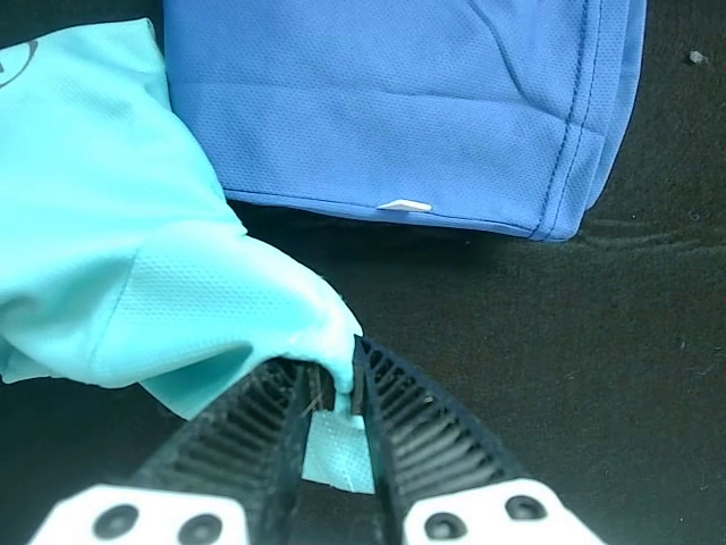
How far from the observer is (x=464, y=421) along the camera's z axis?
97mm

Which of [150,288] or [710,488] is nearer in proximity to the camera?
[150,288]

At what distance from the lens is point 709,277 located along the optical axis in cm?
29.1

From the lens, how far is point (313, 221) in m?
0.254

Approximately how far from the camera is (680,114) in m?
0.279

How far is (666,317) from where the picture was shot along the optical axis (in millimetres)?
289

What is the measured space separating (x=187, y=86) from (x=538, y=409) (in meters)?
0.235

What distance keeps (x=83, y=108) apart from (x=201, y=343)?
9.3cm

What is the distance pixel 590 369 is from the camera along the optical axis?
28.5 centimetres

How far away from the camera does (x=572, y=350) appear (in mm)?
282

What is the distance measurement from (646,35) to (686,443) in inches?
9.03

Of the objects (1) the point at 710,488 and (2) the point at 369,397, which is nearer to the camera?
(2) the point at 369,397

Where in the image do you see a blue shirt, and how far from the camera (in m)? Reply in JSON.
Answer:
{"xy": [396, 103], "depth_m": 0.202}

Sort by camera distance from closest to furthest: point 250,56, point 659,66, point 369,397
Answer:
point 369,397, point 250,56, point 659,66

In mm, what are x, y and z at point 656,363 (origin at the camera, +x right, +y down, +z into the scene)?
(168, 56, 291)

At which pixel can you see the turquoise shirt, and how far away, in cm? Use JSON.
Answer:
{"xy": [103, 250], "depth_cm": 13.5}

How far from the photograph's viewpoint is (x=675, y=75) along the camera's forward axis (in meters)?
0.277

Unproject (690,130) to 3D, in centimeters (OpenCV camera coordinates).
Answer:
(18.1, -7.3, 28.1)

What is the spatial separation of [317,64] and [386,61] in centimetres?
2.7
